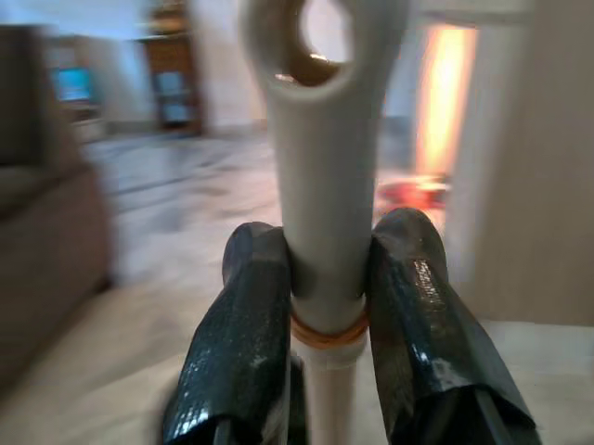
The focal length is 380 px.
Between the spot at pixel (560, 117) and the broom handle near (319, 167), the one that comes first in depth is the broom handle near (319, 167).
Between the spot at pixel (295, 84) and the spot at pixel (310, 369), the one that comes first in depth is the spot at pixel (295, 84).
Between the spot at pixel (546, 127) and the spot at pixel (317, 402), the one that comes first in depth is the spot at pixel (317, 402).
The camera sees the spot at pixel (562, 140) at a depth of 0.838 metres.
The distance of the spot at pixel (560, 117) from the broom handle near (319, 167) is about 0.967 metres.
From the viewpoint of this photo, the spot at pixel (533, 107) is 0.826 metres away.
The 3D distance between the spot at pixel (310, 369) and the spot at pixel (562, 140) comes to 0.957 metres.
